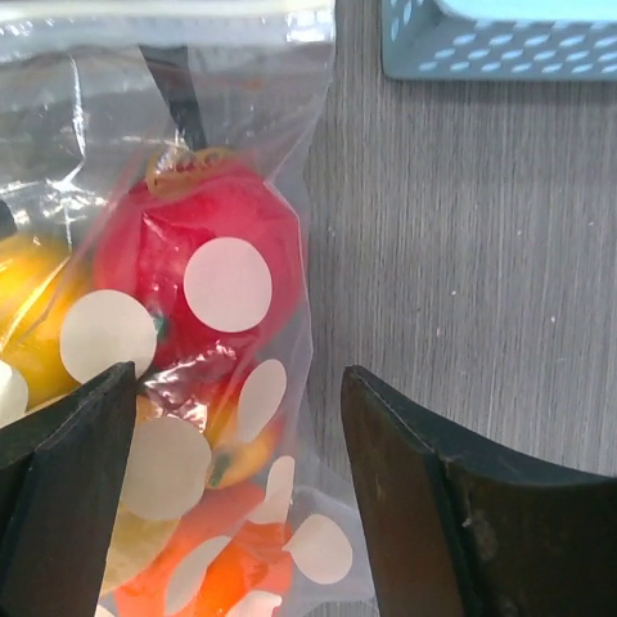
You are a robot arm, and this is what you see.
<question>If this photo were printed on thin paper and viewed from the back against a light, which side would the yellow fruit near (3,296) be on, left or right?</question>
<answer>right</answer>
<question>Starting from the centre of the picture, which direction leads toward the light blue basket near (437,39), left or right?</question>
<answer>right</answer>
